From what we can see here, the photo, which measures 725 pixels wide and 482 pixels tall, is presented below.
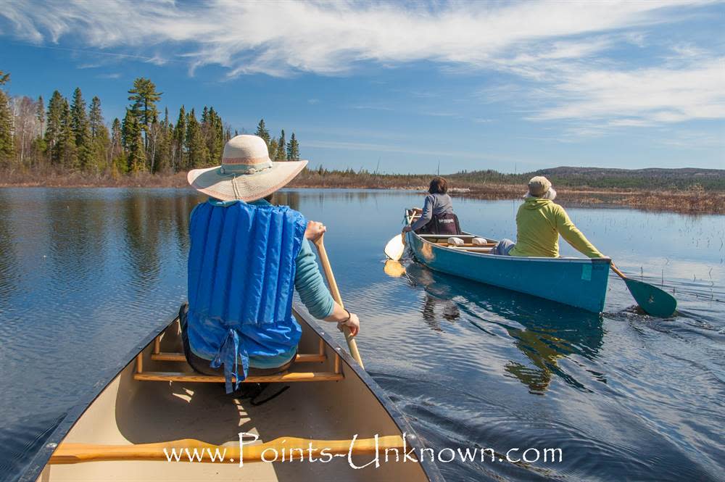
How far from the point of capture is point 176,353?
3576 millimetres

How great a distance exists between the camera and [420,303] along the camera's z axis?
7.51 meters

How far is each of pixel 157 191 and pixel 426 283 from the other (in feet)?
117

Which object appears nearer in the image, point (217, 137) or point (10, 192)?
point (10, 192)

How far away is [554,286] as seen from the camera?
6934 millimetres

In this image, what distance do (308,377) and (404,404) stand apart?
1.38 metres

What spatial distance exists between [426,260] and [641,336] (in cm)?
487

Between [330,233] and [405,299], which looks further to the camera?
[330,233]

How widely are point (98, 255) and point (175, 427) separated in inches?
340

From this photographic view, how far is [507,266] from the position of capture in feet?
24.9

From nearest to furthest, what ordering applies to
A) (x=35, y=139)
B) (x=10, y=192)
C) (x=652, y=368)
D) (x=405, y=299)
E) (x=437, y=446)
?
(x=437, y=446)
(x=652, y=368)
(x=405, y=299)
(x=10, y=192)
(x=35, y=139)

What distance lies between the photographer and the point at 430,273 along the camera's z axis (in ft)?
32.4

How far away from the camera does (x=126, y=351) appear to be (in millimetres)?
5062

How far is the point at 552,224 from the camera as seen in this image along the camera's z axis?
691 cm

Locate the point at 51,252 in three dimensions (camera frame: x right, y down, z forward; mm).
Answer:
(-6438, 240, 10391)

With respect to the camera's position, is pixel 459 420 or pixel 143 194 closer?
pixel 459 420

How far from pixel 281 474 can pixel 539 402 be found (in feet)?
8.13

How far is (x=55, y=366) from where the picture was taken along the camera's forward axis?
15.3 feet

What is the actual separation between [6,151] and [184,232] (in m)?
46.2

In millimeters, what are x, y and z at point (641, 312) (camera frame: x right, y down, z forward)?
(3730, 948, 6691)

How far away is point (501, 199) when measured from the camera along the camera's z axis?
34.5m

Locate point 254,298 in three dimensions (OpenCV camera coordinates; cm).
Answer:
(-55, 29, 254)

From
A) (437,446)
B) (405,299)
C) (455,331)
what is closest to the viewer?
(437,446)
